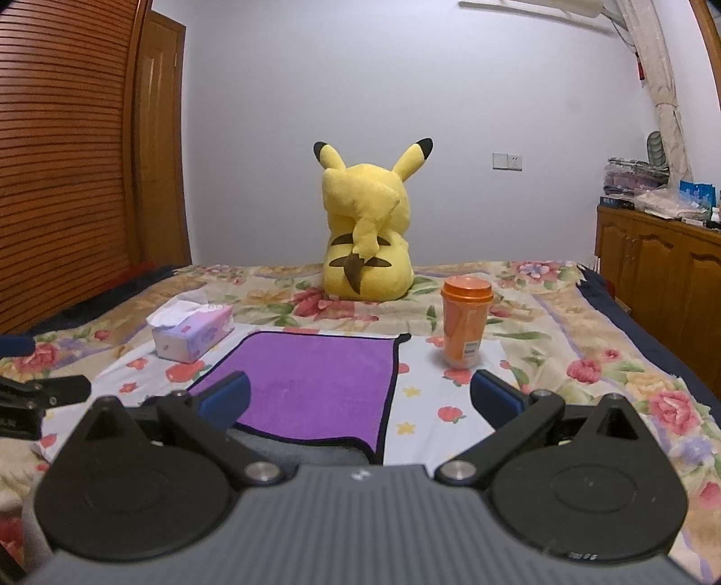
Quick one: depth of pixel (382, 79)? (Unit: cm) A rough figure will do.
153 centimetres

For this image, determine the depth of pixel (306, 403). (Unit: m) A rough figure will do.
0.42 metres

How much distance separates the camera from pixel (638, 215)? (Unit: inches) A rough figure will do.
44 inches

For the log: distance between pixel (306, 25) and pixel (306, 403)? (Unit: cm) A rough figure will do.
203 centimetres

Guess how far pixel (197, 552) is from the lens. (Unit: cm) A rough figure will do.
3 centimetres

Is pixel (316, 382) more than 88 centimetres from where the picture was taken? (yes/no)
No

